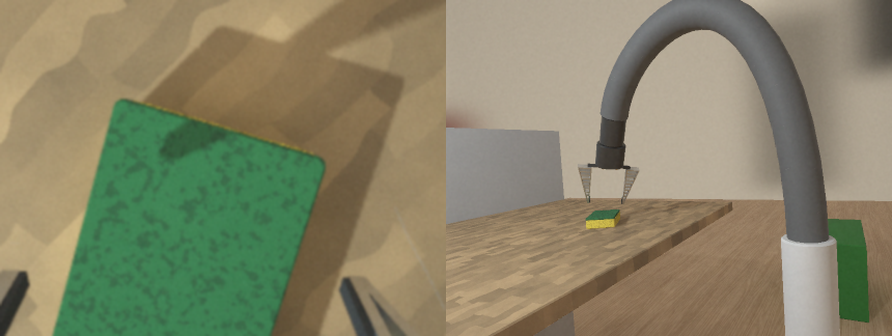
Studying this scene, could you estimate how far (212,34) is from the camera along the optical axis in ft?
0.507

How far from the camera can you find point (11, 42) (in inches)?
6.26

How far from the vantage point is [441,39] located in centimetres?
15.1

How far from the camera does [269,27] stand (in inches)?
6.03

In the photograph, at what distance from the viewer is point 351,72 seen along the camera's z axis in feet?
0.504

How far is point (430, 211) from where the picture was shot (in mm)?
158

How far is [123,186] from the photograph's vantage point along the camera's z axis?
13.4 cm

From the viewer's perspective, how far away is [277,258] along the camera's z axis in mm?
134

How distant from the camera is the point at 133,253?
0.136 metres
